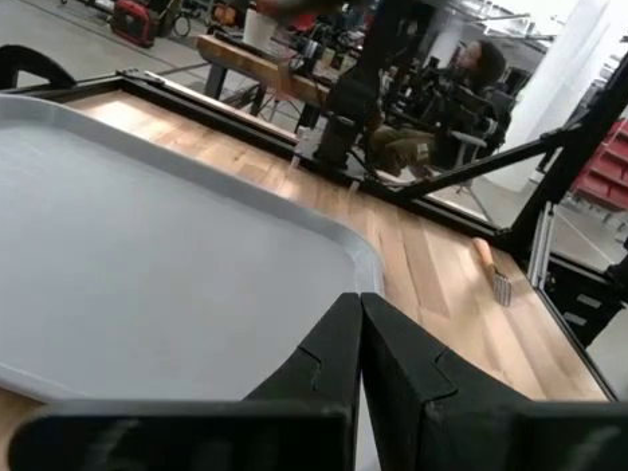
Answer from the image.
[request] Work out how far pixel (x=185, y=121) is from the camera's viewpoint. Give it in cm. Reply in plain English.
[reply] It's about 72.9cm away.
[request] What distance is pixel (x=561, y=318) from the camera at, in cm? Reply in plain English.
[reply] Maybe 60.2cm.
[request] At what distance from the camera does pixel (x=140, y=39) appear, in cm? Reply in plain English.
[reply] Roughly 452.8cm from the viewpoint.
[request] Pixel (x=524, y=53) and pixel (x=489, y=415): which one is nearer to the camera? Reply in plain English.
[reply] Pixel (x=489, y=415) is nearer.
